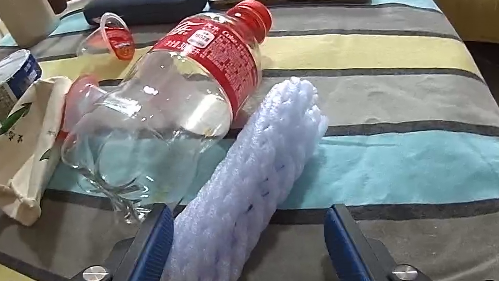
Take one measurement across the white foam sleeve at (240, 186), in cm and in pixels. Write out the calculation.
Real size ≈ 3.1 cm
Opposite edges: (214, 171), (276, 208)
Size in the image = sqrt((276 - 214)^2 + (208 - 171)^2) = 72 px
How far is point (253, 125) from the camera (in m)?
0.14
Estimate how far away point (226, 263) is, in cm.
11.7
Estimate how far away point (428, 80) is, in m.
0.18
